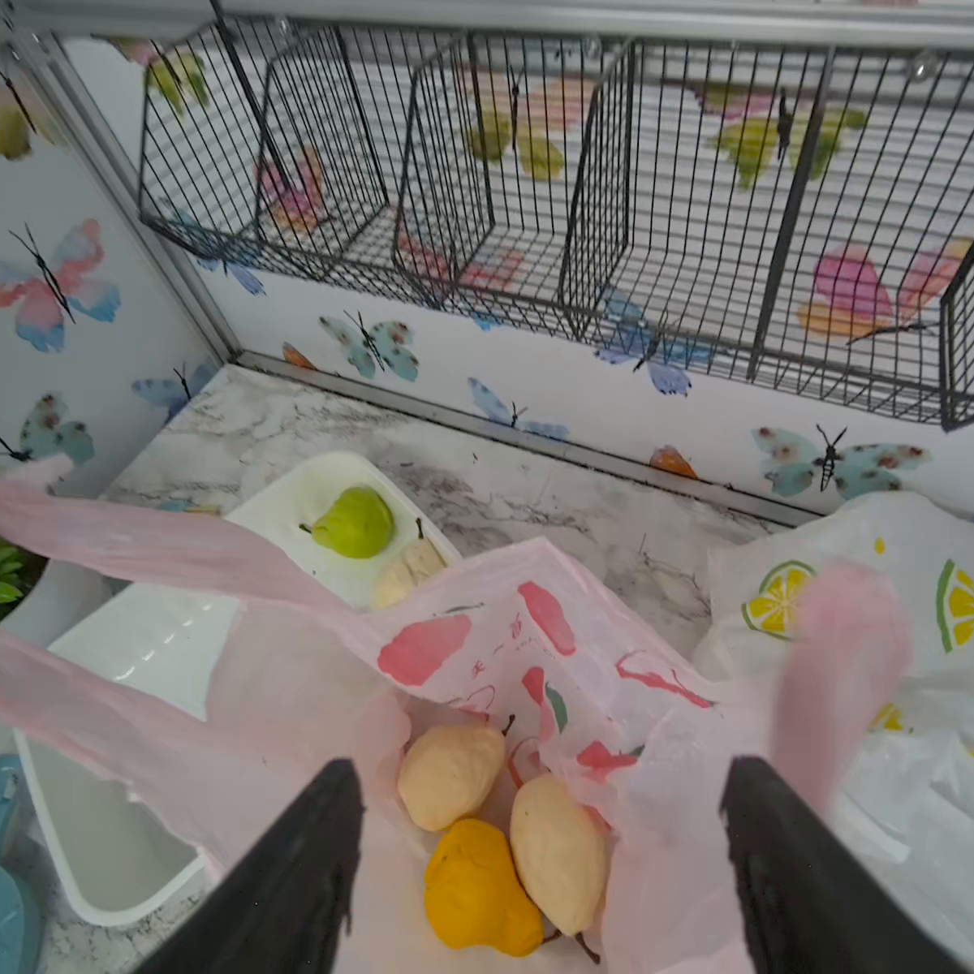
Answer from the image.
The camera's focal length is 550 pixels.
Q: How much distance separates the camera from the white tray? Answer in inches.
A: It's roughly 20.9 inches from the lens.
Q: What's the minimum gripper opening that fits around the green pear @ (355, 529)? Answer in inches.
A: Maybe 2.7 inches.
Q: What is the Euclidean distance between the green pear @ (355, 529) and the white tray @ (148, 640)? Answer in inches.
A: 8.7 inches or so.
